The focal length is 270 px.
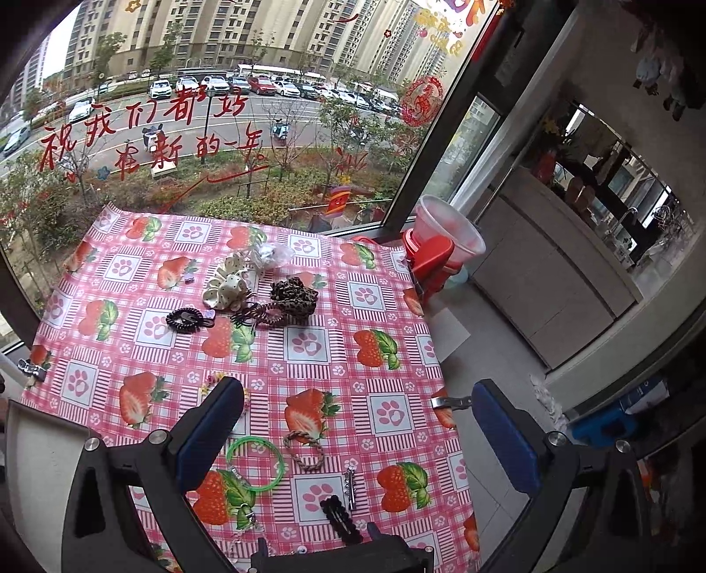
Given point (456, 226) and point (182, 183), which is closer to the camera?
point (182, 183)

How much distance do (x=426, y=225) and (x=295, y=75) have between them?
794 millimetres

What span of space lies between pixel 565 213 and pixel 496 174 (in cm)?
47.3

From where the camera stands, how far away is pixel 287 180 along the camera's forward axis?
0.844 metres

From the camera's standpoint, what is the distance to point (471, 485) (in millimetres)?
876

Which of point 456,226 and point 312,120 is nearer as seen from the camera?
point 312,120

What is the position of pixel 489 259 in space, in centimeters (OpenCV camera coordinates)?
(85.2, -26.8, 158.3)

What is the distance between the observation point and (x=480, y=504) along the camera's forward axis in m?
0.840

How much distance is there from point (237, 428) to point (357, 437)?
0.171 metres

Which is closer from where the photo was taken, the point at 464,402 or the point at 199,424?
the point at 199,424

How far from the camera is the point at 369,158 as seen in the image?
99.6cm

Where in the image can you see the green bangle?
(256, 460)

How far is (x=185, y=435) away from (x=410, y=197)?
1.459m

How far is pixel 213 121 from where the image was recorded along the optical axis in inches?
20.15

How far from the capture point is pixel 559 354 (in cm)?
136.9

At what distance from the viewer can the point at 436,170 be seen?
136.8 centimetres

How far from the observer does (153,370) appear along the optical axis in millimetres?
308

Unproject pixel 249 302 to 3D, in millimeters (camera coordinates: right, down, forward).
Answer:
(-183, 2, 445)

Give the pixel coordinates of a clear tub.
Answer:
[457, 233]
